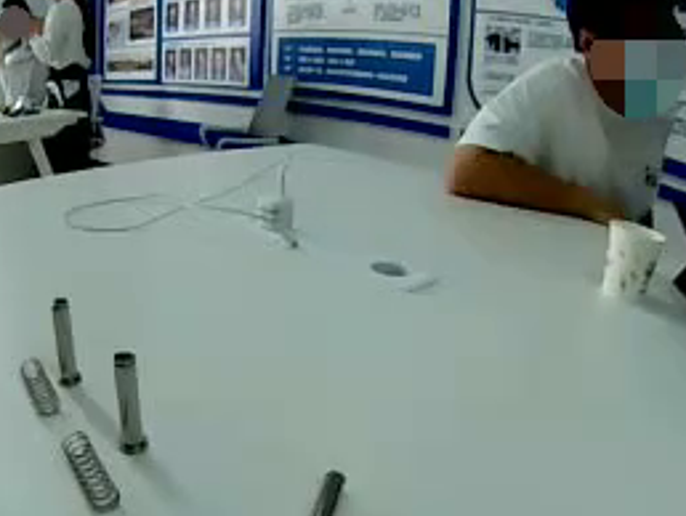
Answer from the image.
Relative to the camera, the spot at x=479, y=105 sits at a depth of 8 ft.
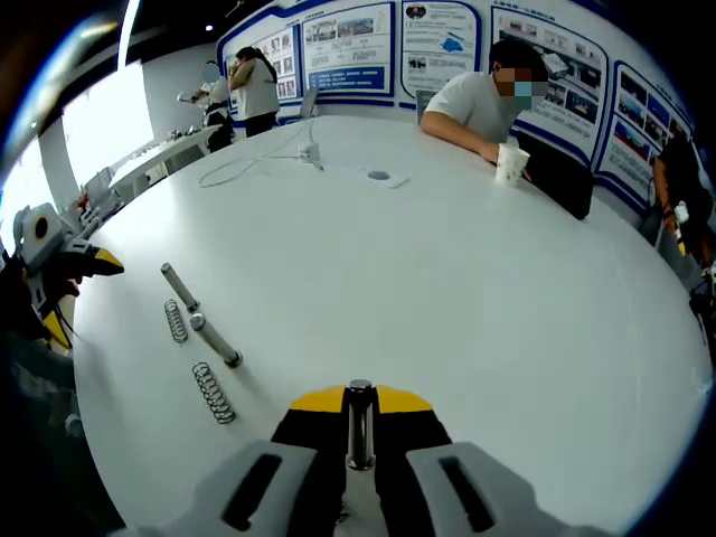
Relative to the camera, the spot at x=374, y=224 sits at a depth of 1 ft.
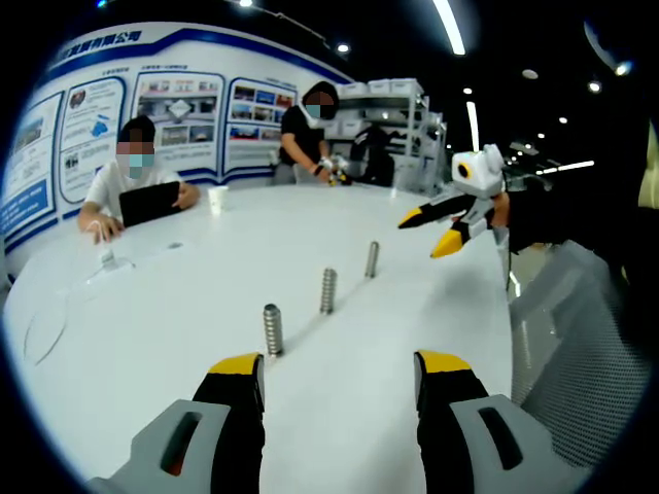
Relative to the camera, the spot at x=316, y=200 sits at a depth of 3 ft.
